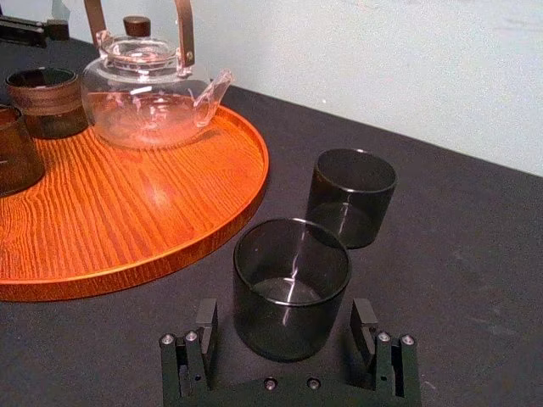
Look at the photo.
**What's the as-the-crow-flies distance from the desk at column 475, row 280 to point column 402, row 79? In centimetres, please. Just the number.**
28.6

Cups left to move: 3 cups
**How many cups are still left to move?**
There are 3 cups left to move.

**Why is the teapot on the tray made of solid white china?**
The teapot isn't white china; it is clear and see-through.

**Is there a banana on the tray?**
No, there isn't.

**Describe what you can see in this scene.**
A round wooden tray holding a clear glass teapot and some brownish cups sits on a dark surface. Two dark, see-through cups stand beside the tray, and the nearer one is between the gripper's fingers. A pale wall is in the background.

